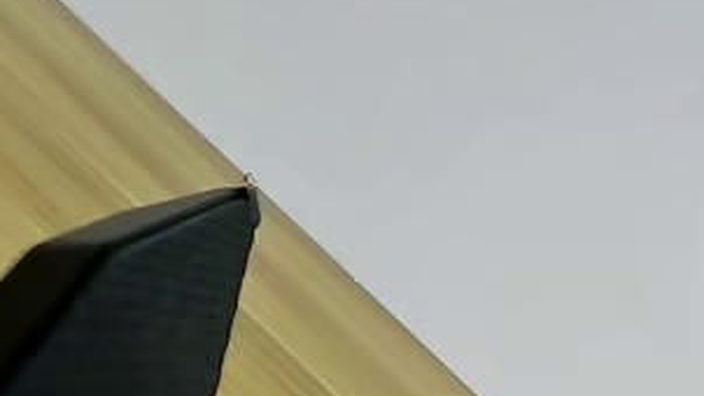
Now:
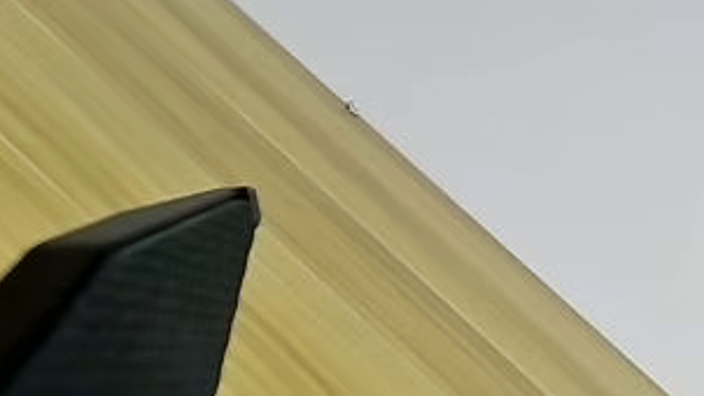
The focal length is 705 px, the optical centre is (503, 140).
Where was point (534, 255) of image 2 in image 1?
[430, 333]
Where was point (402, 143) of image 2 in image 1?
[299, 217]
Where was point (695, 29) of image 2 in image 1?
[588, 114]
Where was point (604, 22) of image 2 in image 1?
[503, 104]
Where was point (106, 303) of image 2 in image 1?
on the gripper
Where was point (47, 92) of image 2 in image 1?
out of view
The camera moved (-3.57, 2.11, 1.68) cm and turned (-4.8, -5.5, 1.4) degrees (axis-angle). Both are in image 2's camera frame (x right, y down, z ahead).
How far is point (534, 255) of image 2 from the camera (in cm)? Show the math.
Match in image 1: (430, 333)
Lens distortion: small
With the camera's turn undone = (430, 333) rotated by (4.8, 5.5, -1.4) degrees = (503, 271)
Parallax in x = 503 - 534 = -31 px
Pixels from centre = 503 - 503 = 0 px
Depth = (focal length · move right - pixels from centre · move ahead) / parallax = (705 · (-3.57) - 0 · 1.68) / (-31) = (-2516.85 - 0) / (-31) = -2516.85 / (-31) = 81.2 cm
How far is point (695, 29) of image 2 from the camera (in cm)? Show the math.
Match in image 1: (588, 114)
Lens distortion: small
With the camera's turn undone = (588, 114) rotated by (4.8, 5.5, -1.4) degrees = (657, 51)
Parallax in x = 657 - 695 = -38 px
Pixels from centre = 657 - 503 = 154 px
Depth = (focal length · move right - pixels from centre · move ahead) / parallax = (705 · (-3.57) - 154 · 1.68) / (-38) = (-2516.85 - 258.72) / (-38) = -2775.57 / (-38) = 73.0 cm
